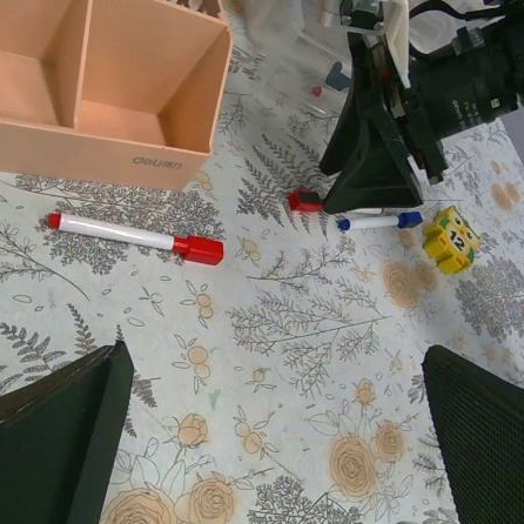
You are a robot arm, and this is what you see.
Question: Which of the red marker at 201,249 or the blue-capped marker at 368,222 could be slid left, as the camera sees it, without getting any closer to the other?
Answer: the red marker

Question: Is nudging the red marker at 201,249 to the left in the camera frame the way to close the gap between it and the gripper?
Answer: no

